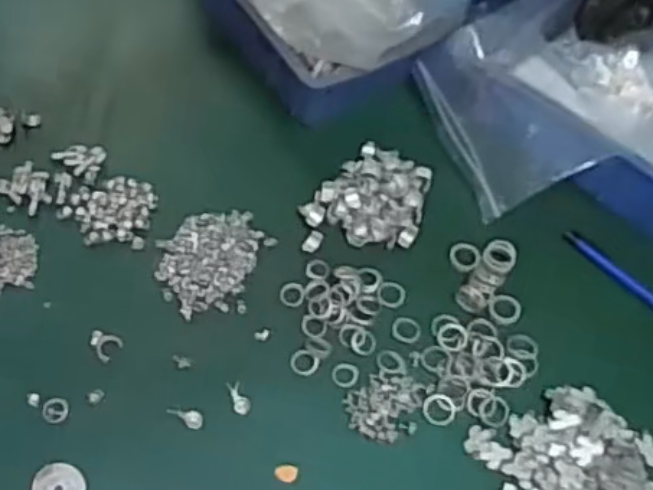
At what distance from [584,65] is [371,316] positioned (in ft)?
1.141

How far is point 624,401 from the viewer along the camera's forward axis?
0.931m

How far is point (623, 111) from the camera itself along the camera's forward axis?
0.857 m

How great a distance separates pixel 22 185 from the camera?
743 millimetres

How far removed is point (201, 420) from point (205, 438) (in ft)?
0.052

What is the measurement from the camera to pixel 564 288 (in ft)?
3.285

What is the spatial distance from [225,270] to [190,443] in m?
0.161

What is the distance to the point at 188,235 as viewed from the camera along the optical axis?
734mm

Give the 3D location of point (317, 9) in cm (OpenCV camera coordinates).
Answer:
(-1.6, -22.9, 83.6)

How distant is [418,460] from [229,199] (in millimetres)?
287

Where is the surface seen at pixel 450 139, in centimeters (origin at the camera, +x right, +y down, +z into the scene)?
(10.6, -9.7, 82.2)

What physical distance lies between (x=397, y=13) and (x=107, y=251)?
1.147ft

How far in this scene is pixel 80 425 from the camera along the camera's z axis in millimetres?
634

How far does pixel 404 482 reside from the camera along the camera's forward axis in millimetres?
660

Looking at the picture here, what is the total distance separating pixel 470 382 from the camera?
2.312 ft

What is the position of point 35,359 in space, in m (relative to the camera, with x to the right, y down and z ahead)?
(-0.250, 0.098, 0.659)

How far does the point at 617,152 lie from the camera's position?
2.507 feet

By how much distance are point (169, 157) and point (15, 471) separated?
0.335 meters
